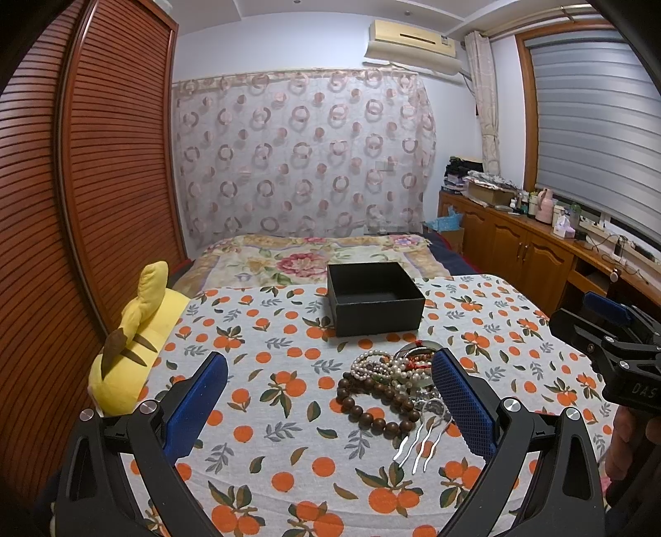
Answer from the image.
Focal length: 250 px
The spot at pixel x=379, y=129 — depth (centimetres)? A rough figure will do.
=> Roughly 188 cm.
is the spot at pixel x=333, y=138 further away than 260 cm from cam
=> no
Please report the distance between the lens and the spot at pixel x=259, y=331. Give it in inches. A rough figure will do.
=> Looks like 14 in.
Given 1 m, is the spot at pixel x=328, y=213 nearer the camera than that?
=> no
